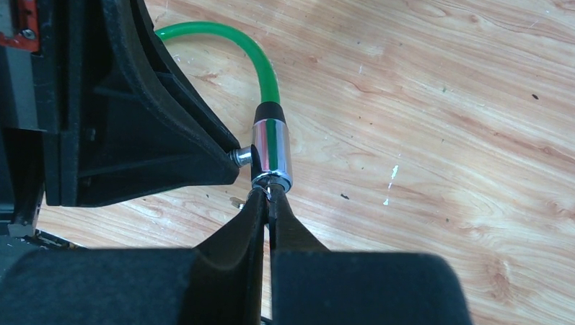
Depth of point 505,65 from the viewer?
Measured from the camera, point 505,65 is 33.1 cm away.
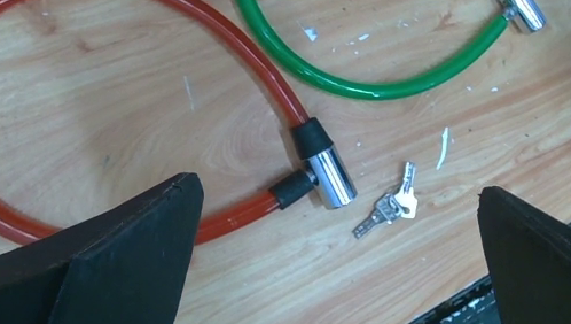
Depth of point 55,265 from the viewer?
Measured from the camera, point 55,265 is 8.2 cm away.
